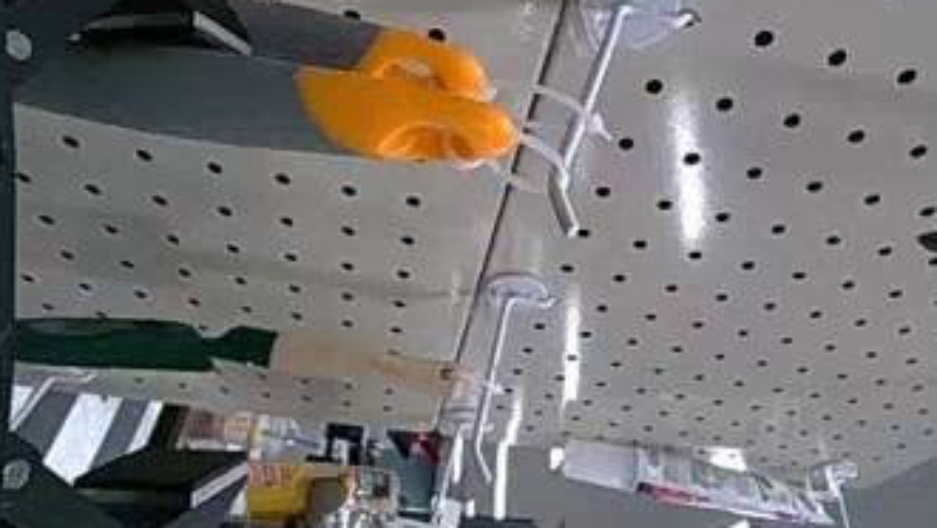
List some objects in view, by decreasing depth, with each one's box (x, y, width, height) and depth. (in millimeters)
- yellow package: [247, 463, 151, 62]; 374 mm
- white metal hook: [471, 273, 83, 212]; 342 mm

